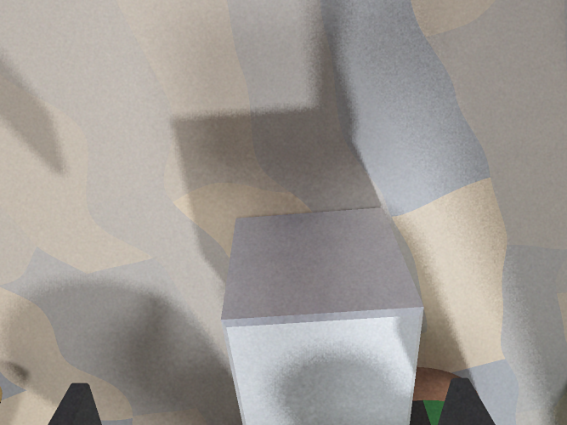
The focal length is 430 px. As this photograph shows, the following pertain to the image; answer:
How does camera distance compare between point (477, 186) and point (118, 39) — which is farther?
point (477, 186)

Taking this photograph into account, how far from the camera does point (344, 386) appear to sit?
110 millimetres

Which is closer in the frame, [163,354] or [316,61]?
[316,61]

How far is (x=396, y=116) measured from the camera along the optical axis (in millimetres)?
121

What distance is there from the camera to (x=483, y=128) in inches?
4.84

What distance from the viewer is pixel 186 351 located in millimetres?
170

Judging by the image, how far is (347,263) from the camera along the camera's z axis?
0.369ft

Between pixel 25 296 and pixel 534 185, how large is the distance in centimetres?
17.5

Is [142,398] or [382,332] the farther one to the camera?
[142,398]

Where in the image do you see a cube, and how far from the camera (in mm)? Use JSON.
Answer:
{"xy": [320, 324], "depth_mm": 98}

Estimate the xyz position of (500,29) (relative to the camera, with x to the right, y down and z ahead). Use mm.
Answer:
(55, -46, 109)

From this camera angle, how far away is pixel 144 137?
123mm

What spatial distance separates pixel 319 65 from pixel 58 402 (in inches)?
6.95

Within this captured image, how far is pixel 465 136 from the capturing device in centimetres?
12.4

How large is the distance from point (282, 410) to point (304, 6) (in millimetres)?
104

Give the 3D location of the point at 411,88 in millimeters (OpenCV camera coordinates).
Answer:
(35, -34, 117)

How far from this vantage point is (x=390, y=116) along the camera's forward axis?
0.121m
